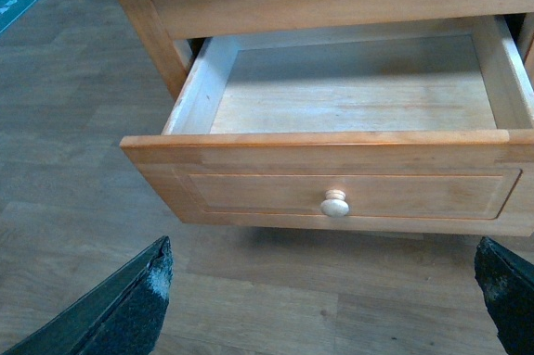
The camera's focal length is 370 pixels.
Q: would 14 in of forward travel leave the gripper short of the drawer located at column 258, row 145
A: no
Q: Tell me whether the jaws would still fall short of the round wooden knob once pushed 3.8 in along their axis.
A: yes
Q: Where does the round wooden knob sit, left or right, with respect to the gripper?
A: right
